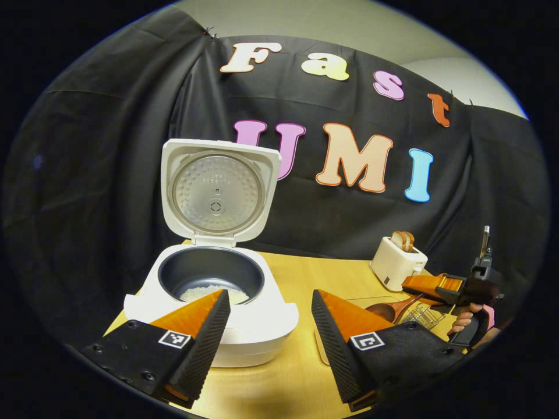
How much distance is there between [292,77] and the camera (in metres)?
0.607

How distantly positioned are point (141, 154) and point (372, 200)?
954 millimetres

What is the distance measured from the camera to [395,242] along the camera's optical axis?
579 mm

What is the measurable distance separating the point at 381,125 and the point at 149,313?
949mm

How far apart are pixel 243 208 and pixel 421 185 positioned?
0.816m

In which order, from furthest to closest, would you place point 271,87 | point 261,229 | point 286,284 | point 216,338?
point 271,87 > point 286,284 > point 261,229 > point 216,338

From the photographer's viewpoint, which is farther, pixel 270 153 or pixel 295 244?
pixel 295 244

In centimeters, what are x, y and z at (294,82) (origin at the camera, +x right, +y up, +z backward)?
(7.0, 60.9, -61.4)

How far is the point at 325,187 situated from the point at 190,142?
57.0cm

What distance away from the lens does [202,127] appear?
2.155 feet

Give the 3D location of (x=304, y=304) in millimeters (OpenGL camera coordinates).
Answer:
(68, -288, -438)

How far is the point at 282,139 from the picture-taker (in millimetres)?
689

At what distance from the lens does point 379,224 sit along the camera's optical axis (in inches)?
30.10

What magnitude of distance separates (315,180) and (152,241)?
74.6 cm

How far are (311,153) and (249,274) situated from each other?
0.560 meters

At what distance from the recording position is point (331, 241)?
79.7cm

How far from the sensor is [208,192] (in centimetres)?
34.1

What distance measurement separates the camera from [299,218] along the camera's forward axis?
774 mm

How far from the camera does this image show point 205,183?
32.9cm

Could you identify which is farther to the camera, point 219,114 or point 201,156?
point 219,114

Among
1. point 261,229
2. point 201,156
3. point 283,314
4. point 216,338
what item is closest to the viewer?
point 216,338

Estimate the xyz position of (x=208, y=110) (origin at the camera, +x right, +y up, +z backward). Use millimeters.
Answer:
(-297, 476, -642)

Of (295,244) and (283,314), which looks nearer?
(283,314)
